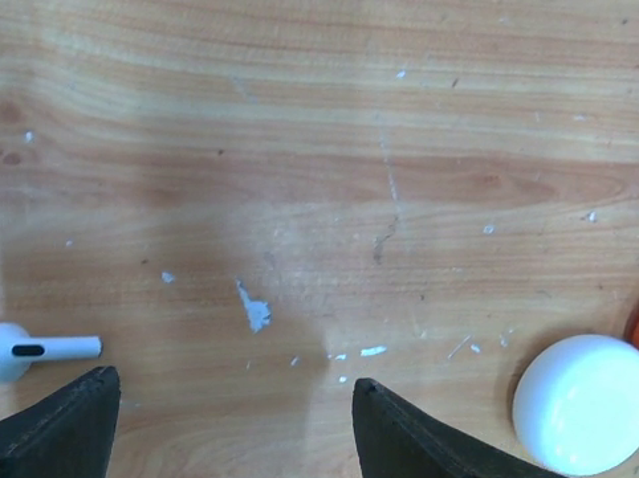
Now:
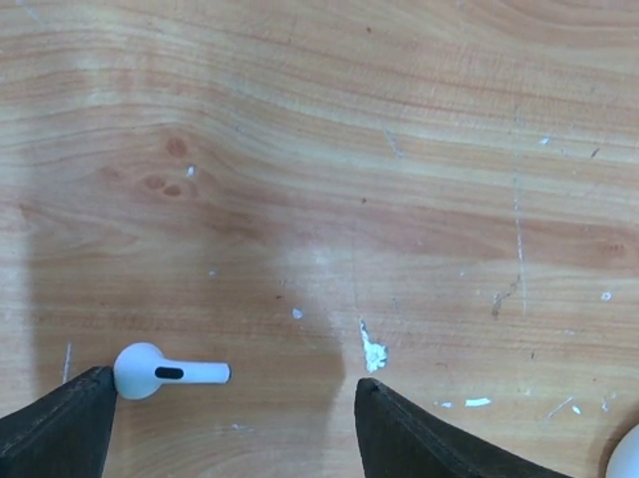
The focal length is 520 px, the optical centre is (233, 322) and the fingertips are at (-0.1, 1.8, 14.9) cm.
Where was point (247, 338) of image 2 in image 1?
[118, 308]
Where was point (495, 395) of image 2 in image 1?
[390, 342]
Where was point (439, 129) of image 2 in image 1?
[289, 69]
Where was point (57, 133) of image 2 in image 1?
out of view
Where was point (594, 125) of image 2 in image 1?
[450, 54]
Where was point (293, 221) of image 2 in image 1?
[147, 180]
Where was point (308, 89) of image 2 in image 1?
[142, 38]
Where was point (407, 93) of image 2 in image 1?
[250, 34]
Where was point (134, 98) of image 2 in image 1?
out of view
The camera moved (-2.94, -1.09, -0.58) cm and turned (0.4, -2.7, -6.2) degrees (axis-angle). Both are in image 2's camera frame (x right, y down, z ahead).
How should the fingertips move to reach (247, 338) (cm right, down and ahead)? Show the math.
In image 1: (118, 308)
Lens distortion: small
Without the rotation = (118, 308) rotated by (-0.4, 2.7, 6.2) degrees = (145, 301)
Parallax in x = 145 - 247 = -102 px
Pixels from centre = 145 - 233 = -88 px
Depth = (focal length * move right - pixels from centre * move ahead) / parallax = (520 * (-2.94) - (-88) * (-0.58)) / (-102) = (-1528.8 - 51.04) / (-102) = -1579.84 / (-102) = 15.5 cm
Right of the camera = (x - centre x) * depth / focal length = (247 - 233) * 15.5 / 520 = 0.4 cm
Down from the camera = (y - centre y) * depth / focal length = (338 - 322) * 15.5 / 520 = 0.5 cm
From the fingertips = (right, down, depth) - fingertips = (0.4, 0.5, 15.5) - (-0.1, 1.8, 14.9) = (0.5, -1.3, 0.6) cm
Between the fingers? maybe
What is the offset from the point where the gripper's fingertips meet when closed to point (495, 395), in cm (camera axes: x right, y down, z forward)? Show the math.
In image 1: (390, 342)
Lens distortion: small
Without the rotation = (390, 342) rotated by (-0.4, 2.7, 6.2) degrees = (414, 364)
Parallax in x = 414 - 495 = -81 px
Pixels from centre = 414 - 233 = 181 px
Depth = (focal length * move right - pixels from centre * move ahead) / parallax = (520 * (-2.94) - 181 * (-0.58)) / (-81) = (-1528.8 - (-104.98)) / (-81) = -1423.82 / (-81) = 17.6 cm
Right of the camera = (x - centre x) * depth / focal length = (495 - 233) * 17.6 / 520 = 8.9 cm
Down from the camera = (y - centre y) * depth / focal length = (395 - 322) * 17.6 / 520 = 2.5 cm
From the fingertips = (right, down, depth) - fingertips = (8.9, 2.5, 17.6) - (-0.1, 1.8, 14.9) = (9.0, 0.7, 2.7) cm
Between the fingers? no
